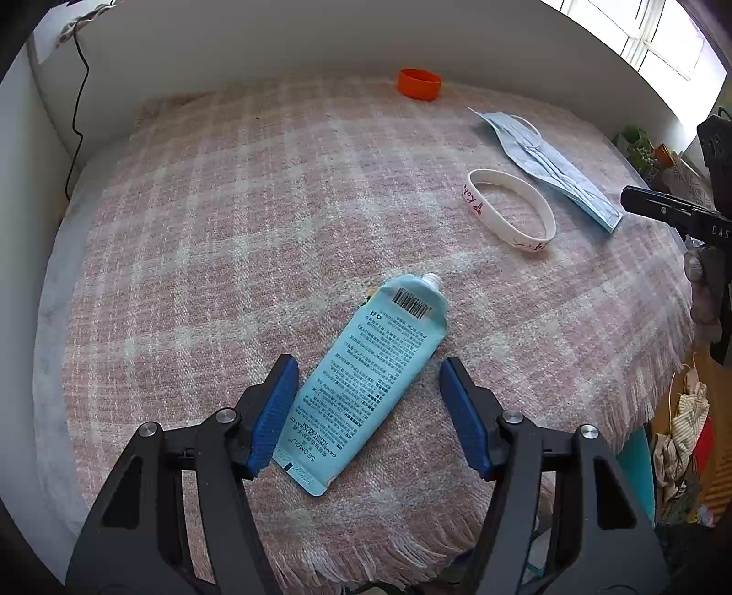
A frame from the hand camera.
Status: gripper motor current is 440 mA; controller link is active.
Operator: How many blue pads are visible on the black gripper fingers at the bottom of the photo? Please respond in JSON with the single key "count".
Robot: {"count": 2}
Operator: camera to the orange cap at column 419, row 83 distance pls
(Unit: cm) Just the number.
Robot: 21.5
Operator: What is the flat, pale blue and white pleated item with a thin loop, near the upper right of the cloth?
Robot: A disposable face mask
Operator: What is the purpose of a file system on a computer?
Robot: A file system organises how data is stored on and retrieved from a storage device.
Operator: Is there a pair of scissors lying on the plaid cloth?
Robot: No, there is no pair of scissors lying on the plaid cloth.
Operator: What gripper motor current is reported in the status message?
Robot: 440 mA
